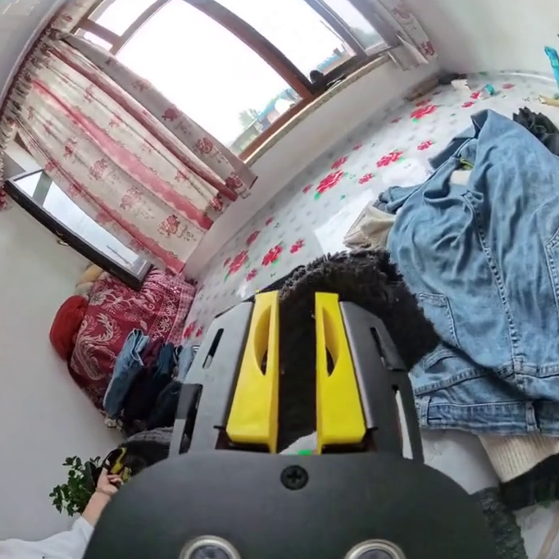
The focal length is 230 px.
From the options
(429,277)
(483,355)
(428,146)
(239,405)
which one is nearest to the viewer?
(239,405)

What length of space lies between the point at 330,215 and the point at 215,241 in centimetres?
105.9

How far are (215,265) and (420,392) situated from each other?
5.458 feet

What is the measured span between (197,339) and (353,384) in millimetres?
1316

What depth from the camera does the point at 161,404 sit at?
0.77 meters

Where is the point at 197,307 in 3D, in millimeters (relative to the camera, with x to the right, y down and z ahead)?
(-568, 190, 1537)

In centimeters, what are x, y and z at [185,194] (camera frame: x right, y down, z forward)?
(-66.3, -60.6, 151.1)

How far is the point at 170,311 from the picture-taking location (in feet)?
5.02

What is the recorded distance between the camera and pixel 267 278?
1054 millimetres

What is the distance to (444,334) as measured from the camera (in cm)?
28.7

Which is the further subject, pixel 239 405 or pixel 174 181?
pixel 174 181

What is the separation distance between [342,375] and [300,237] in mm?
1019

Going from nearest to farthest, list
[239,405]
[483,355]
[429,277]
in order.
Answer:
[239,405] → [483,355] → [429,277]

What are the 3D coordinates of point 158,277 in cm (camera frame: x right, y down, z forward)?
(-93.4, -2.8, 164.9)

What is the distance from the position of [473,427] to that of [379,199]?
740 millimetres

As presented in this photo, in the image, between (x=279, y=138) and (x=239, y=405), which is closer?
(x=239, y=405)

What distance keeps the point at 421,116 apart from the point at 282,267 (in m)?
1.15

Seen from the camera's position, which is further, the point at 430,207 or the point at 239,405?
the point at 430,207

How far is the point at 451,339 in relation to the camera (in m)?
0.27

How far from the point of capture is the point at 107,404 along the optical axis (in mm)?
711

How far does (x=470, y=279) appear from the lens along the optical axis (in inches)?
11.40

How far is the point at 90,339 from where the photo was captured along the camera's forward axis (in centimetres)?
103.4

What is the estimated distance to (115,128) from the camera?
1.15 m
